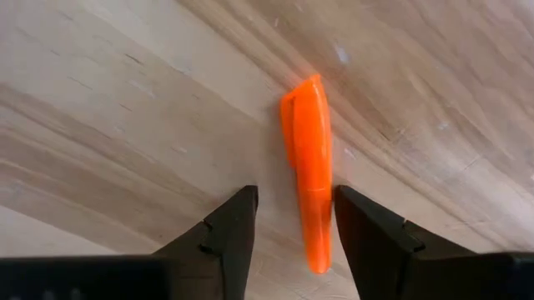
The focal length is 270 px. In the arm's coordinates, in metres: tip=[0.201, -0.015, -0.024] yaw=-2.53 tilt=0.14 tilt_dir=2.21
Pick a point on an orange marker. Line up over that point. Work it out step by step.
Orange marker: at (303, 104)
Where the gripper would land: (297, 195)
Offset right in the picture ≈ -0.001 m
Offset up in the picture ≈ 0.042 m
Picture right, in the arm's axes = (cos(yaw), sin(yaw)) = (cos(-2.53), sin(-2.53)) = (-0.819, -0.574)
Picture up, in the arm's axes = (-sin(yaw), cos(yaw)) = (0.574, -0.819)
Move = offset right · picture right + offset up · picture up = -0.001 · (-0.819, -0.574) + 0.042 · (0.574, -0.819) = (0.025, -0.034) m
Target = tip + move = (0.201, -0.015) + (0.025, -0.034) = (0.226, -0.049) m
Distance to move = √(0.025² + (-0.034)²) = 0.042 m
Lined up already (within 0.02 m)? 0.042 ≥ 0.02, so no
